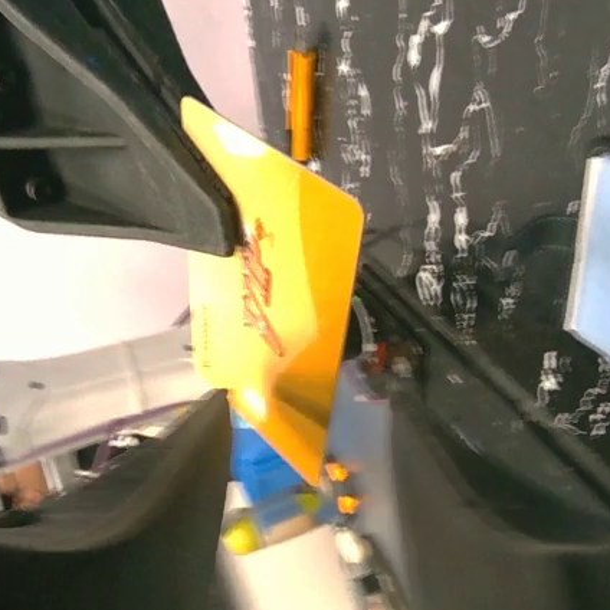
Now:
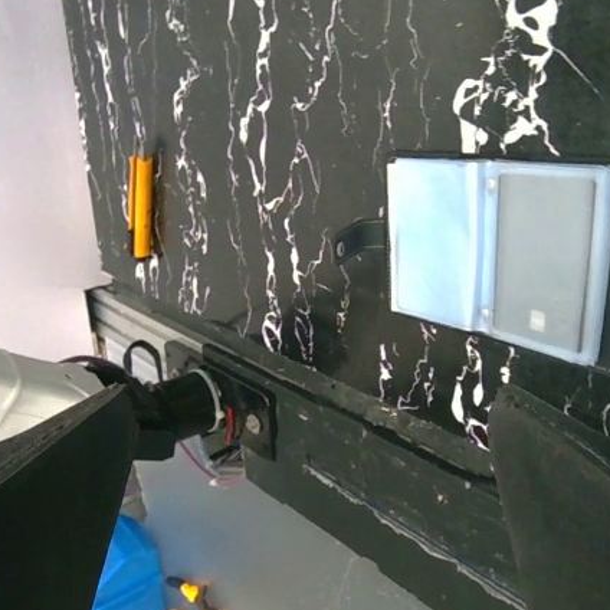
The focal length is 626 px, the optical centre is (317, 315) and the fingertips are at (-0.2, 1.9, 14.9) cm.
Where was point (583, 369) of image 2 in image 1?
out of view
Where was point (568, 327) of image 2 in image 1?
out of view
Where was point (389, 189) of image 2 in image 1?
[586, 188]
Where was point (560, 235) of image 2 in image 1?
out of view
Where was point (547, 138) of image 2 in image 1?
out of view
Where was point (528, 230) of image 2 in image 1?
out of view
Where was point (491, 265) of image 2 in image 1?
out of view
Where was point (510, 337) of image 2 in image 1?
out of view
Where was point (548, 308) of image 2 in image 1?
out of view
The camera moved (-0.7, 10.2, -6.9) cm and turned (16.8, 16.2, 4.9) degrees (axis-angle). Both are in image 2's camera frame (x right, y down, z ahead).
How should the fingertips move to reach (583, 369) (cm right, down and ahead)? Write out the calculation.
Match in image 1: out of view, so can't triangulate
Depth by eye ≈ 32.0 cm
Right of the camera = (x - centre x) · depth / focal length = (583 - 317) · 32.0 / 626 = 13.6 cm
Down from the camera = (y - centre y) · depth / focal length = (369 - 315) · 32.0 / 626 = 2.8 cm
Offset = (right, down, depth) - fingertips = (13.6, 2.8, 32.0) - (-0.2, 1.9, 14.9) = (13.8, 0.9, 17.1) cm
Between the fingers? no
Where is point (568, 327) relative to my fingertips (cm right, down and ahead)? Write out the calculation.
Match in image 1: out of view, so can't triangulate
Depth by eye ≈ 30.8 cm
Right of the camera = (x - centre x) · depth / focal length = (568 - 317) · 30.8 / 626 = 12.3 cm
Down from the camera = (y - centre y) · depth / focal length = (327 - 315) · 30.8 / 626 = 0.6 cm
Offset = (right, down, depth) - fingertips = (12.3, 0.6, 30.8) - (-0.2, 1.9, 14.9) = (12.5, -1.3, 15.9) cm
Between the fingers? no
